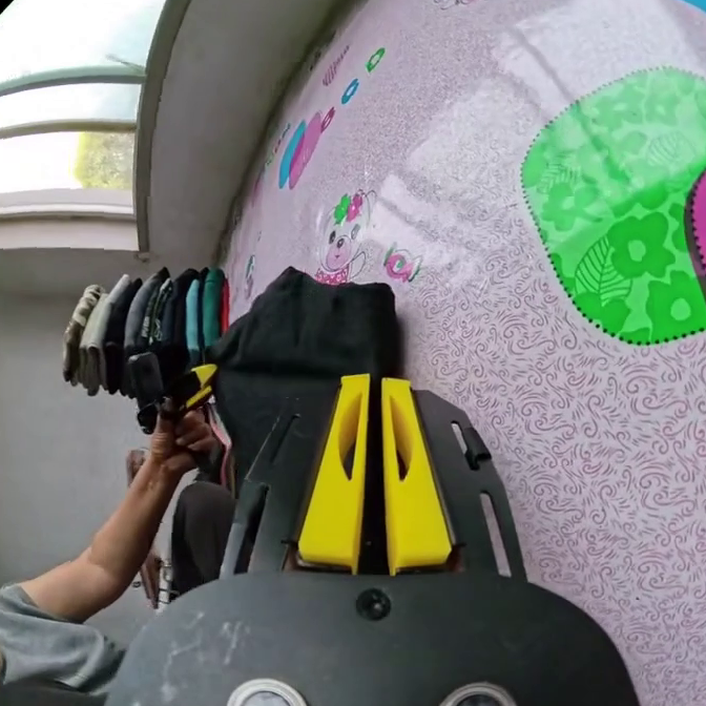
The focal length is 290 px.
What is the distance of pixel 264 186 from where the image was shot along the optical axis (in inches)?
35.46

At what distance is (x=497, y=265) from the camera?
186 mm

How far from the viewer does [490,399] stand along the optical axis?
184 millimetres

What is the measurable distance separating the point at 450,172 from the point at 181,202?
172.5 centimetres

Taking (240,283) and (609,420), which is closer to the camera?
(609,420)

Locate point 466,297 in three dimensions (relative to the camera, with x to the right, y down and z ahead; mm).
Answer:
(84, -42, 208)

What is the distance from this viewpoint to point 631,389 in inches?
4.28

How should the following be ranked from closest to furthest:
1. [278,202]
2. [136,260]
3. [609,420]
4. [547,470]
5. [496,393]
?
[609,420], [547,470], [496,393], [278,202], [136,260]

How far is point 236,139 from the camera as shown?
1.131 meters

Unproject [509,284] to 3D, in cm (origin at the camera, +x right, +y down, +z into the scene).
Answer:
(10.3, -4.8, 17.8)

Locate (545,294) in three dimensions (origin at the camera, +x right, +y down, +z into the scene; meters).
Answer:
(0.117, -0.038, 0.156)

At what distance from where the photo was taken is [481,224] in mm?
199

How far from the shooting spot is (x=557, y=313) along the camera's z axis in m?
0.149

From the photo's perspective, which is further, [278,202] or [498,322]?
[278,202]

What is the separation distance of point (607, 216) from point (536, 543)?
0.204 metres

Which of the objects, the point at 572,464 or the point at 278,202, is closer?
the point at 572,464

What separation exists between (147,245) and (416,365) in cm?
210.5

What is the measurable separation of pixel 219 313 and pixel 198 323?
0.373ft

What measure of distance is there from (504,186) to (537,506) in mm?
221

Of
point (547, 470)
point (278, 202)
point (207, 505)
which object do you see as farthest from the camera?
point (278, 202)

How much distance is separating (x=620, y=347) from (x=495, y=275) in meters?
0.096

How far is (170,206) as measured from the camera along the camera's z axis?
1.409 meters

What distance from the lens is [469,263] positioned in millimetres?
208
